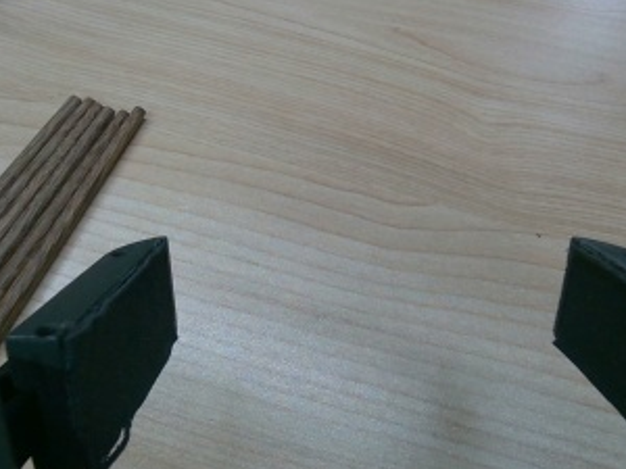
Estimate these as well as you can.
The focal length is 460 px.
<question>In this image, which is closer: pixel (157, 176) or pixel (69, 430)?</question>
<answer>pixel (69, 430)</answer>
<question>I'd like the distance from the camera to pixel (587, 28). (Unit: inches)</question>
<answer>8.5 inches</answer>
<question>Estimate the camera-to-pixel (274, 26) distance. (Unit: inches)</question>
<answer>8.4 inches</answer>
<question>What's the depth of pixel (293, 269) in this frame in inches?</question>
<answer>5.8 inches</answer>
